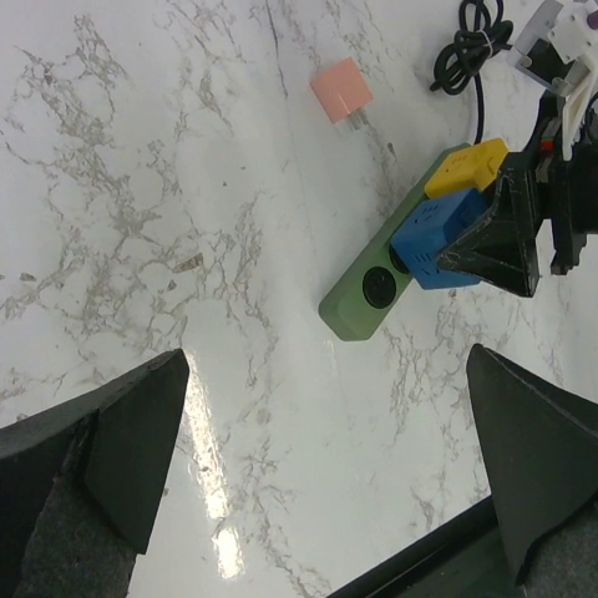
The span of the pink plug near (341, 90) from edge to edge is 4cm.
